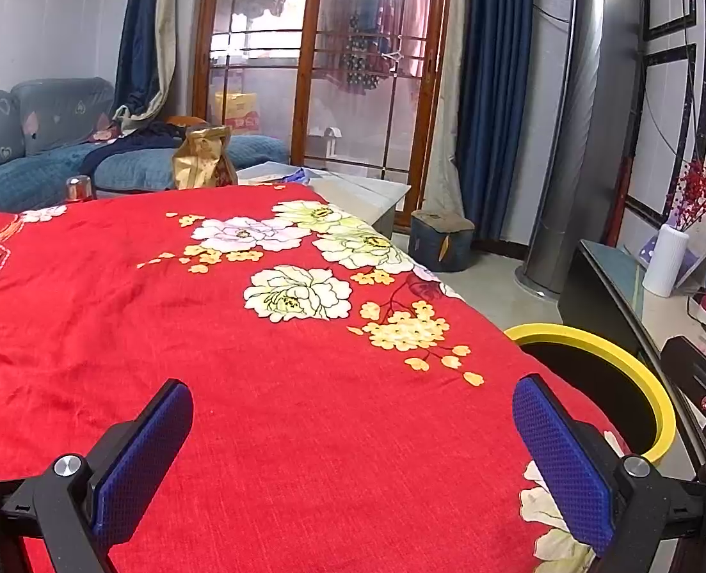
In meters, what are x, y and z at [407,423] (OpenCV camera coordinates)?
(0.038, 0.095, 0.259)

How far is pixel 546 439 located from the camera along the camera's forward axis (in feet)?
0.287

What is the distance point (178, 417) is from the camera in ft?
0.322

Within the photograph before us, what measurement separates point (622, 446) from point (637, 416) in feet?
0.808

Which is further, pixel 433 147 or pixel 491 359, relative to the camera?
pixel 433 147

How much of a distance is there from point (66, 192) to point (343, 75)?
79.73 inches

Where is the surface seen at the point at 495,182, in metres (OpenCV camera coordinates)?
(0.767, -0.555, 1.970)

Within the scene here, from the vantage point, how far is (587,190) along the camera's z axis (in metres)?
1.571

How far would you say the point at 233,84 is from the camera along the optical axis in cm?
242.0

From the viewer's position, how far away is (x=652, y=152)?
1336 mm

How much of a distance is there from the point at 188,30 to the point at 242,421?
112.60 inches

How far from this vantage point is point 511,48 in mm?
1633

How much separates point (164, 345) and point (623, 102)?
2010 mm

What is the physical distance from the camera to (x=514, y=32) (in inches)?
62.62

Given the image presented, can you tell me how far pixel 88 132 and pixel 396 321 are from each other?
2.915 metres

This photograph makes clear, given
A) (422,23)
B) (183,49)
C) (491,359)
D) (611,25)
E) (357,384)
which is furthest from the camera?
(183,49)

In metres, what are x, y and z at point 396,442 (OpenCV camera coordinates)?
(0.029, 0.102, 0.243)

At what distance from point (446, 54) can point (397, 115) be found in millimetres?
577

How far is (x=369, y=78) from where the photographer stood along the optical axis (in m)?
2.240

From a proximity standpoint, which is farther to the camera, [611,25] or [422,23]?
[422,23]

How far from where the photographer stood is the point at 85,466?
63 millimetres

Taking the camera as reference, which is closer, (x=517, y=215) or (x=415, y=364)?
(x=415, y=364)

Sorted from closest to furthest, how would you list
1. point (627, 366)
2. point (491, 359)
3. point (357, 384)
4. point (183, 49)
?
point (357, 384)
point (491, 359)
point (627, 366)
point (183, 49)
